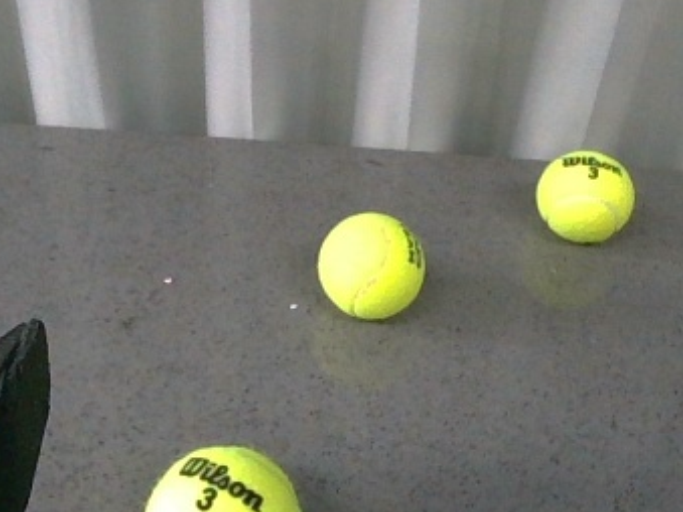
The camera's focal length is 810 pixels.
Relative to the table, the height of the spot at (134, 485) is 0 inches.
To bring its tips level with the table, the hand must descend 11 inches.
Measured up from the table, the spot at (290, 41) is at 4 inches.
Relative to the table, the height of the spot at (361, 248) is 2 inches.
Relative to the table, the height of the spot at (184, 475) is 2 inches.
